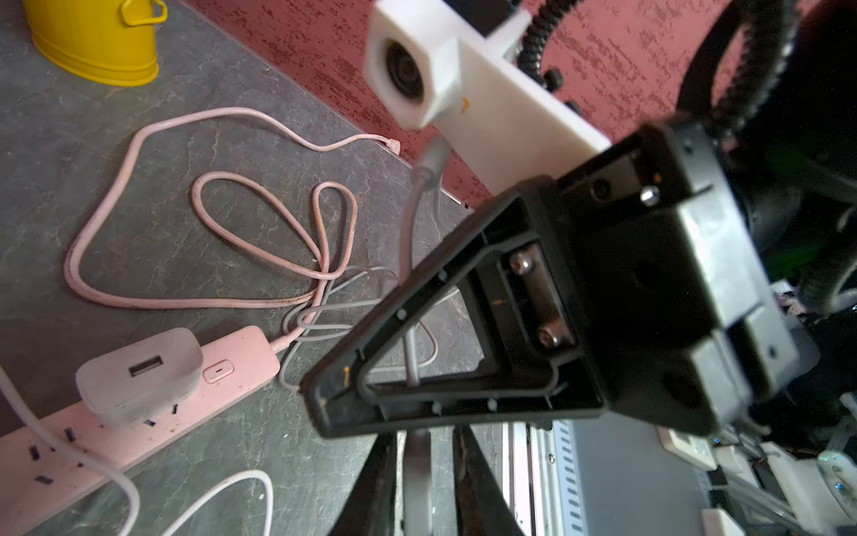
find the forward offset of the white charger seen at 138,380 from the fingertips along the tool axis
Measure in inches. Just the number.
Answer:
1.9
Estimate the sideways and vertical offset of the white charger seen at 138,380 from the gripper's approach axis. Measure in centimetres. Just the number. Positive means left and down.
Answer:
(14.3, 2.8)
